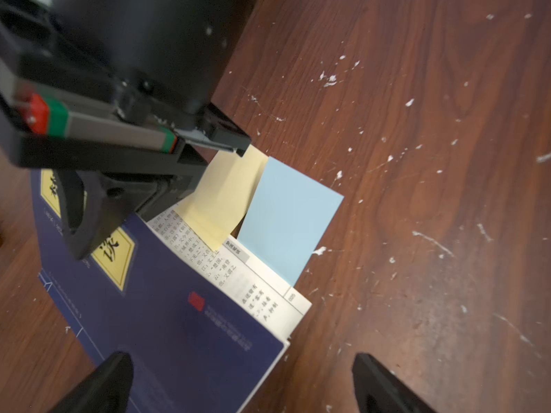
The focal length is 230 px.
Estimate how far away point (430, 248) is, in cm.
15.1
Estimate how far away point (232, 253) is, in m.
0.177
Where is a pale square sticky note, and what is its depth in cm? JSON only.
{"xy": [213, 210], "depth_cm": 19.1}
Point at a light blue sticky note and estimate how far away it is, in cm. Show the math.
Position in the image: (294, 205)
Endpoints: (261, 259), (307, 176)
Apparent size = √((307 - 261)² + (259 - 176)²) = 95 px
Real size ≈ 6.4 cm
Distance = focal length × real size / apparent size = 230 × 6.4 / 95 = 15.5 cm
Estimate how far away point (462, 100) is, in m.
0.176
